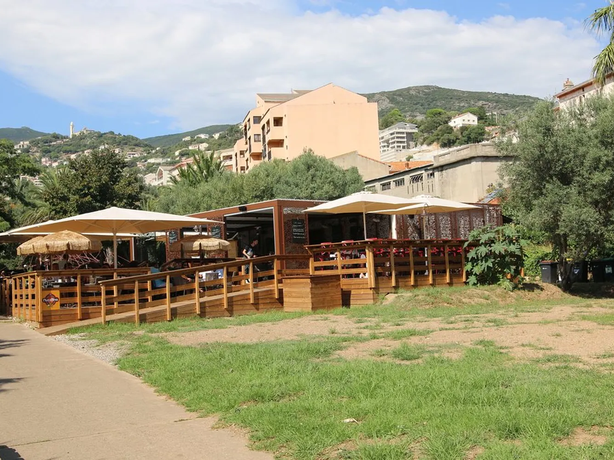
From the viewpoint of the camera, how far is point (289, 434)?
17.0 ft

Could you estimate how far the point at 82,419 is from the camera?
6.22 meters

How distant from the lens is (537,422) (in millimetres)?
4853

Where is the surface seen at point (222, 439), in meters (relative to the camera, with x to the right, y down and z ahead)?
(-0.67, 1.67, 5.39)

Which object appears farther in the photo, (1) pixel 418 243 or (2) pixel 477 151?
(2) pixel 477 151

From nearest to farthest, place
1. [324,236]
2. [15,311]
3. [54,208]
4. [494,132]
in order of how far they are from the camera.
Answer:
[15,311] → [494,132] → [324,236] → [54,208]

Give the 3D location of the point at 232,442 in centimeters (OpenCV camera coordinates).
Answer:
(-58, 166, 532)

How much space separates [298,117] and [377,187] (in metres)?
15.4

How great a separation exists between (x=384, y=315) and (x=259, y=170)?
29593mm

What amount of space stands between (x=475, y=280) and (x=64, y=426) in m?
13.4

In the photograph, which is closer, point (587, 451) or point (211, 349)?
point (587, 451)

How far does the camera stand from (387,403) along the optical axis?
224 inches

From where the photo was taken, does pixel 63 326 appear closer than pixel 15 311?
Yes

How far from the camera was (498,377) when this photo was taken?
6284 mm

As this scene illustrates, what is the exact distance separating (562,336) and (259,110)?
65.8 m

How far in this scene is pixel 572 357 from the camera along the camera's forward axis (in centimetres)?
740

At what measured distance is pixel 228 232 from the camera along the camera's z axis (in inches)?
967

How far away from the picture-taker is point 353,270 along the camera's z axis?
1633 cm

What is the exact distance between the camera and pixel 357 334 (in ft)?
34.1

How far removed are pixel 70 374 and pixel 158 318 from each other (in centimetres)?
538

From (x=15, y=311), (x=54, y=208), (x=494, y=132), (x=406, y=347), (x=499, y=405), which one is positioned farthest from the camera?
(x=54, y=208)

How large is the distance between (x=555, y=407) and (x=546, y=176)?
13192 millimetres

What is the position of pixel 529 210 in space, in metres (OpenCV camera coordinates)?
(5.92, -0.51, 18.20)
